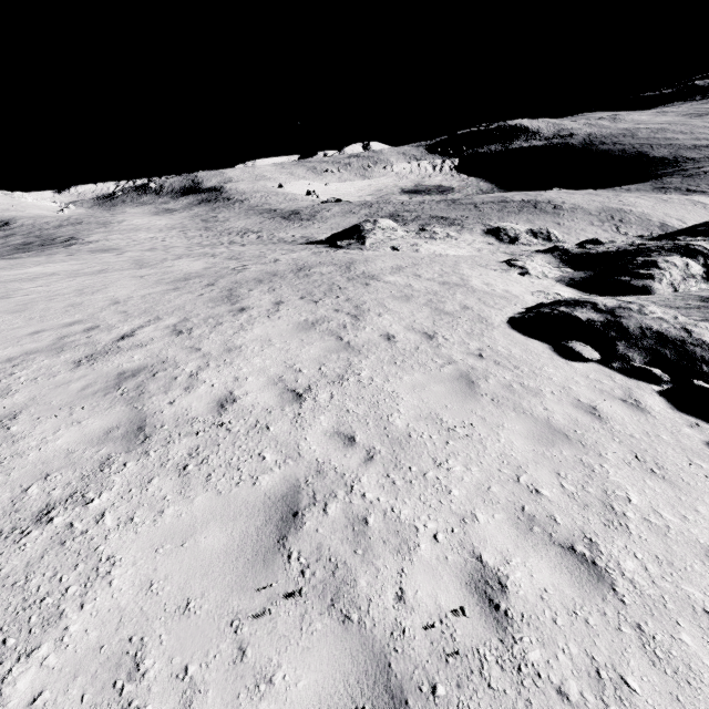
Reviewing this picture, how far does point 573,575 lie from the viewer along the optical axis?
3.22 meters

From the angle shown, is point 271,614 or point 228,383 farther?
point 228,383

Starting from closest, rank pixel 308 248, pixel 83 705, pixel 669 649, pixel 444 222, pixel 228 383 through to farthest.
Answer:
pixel 83 705 → pixel 669 649 → pixel 228 383 → pixel 308 248 → pixel 444 222

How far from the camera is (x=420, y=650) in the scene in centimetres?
259

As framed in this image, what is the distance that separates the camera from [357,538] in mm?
3398

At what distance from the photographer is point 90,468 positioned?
4023 millimetres

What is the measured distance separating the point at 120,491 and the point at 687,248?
25.1 m

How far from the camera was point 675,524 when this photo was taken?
3.91m

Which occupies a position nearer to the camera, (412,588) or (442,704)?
(442,704)

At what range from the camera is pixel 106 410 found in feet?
16.5

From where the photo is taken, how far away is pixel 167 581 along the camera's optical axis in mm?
2934

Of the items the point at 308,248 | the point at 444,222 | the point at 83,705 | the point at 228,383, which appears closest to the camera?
the point at 83,705

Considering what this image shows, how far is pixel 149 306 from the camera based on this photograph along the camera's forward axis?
405 inches

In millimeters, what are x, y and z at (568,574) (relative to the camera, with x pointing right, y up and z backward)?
(1950, -2000, -3225)

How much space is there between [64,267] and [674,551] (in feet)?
74.7

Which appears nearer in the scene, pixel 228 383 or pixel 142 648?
pixel 142 648

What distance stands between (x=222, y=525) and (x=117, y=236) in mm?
57750

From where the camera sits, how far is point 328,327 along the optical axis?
866 cm

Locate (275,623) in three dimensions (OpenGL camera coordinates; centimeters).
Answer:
(-60, -204, -270)

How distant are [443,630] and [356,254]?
2295 centimetres

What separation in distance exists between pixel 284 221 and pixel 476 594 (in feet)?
225

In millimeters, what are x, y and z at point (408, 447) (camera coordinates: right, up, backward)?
(712, -1225, -4695)

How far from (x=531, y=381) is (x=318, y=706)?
6.01 meters
